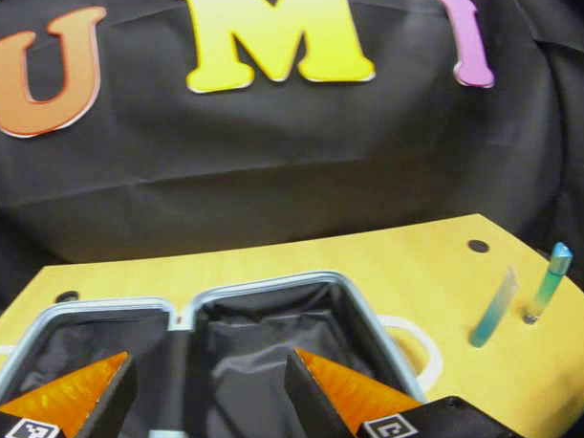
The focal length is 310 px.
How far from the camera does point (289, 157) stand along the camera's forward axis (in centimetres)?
53.7

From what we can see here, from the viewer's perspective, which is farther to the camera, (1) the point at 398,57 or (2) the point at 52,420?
(1) the point at 398,57

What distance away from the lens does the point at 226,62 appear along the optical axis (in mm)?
445

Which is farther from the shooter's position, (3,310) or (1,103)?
(3,310)

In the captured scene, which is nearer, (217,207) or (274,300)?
(274,300)

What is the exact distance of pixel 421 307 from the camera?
428mm

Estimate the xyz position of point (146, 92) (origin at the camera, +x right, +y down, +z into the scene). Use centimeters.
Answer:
(-23.4, -25.3, 43.4)

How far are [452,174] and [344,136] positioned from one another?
0.974 ft

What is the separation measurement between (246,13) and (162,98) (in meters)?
0.23

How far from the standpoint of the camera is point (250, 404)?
0.26 metres

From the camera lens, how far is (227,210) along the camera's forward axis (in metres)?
0.56

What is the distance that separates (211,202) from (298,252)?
201mm

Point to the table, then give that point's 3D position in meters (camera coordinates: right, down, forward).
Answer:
(426, 264), at (0.263, 0.093, 0.535)

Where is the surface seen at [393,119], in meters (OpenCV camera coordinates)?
(0.209, -0.218, 0.547)

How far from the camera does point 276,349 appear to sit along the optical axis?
340mm

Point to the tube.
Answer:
[492,308]

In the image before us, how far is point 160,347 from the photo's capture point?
0.959 ft

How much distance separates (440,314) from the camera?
0.41 m

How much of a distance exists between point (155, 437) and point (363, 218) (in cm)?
57.1
